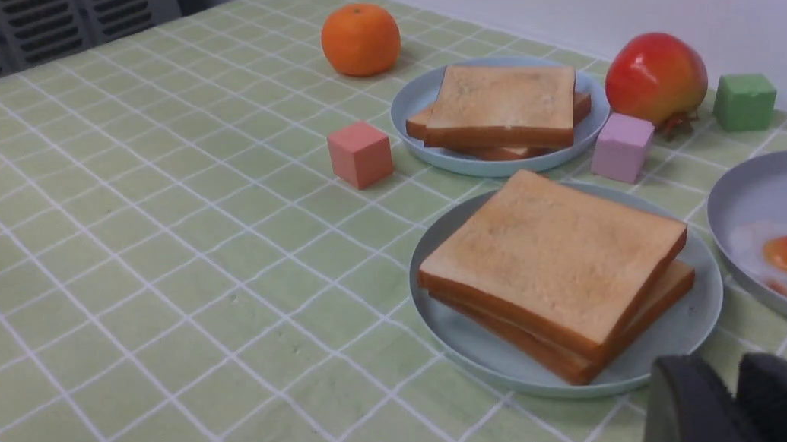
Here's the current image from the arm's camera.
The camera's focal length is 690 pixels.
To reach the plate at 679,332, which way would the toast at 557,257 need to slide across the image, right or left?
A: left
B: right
B
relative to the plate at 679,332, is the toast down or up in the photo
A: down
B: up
B
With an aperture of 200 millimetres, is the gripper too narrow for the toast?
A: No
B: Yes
A
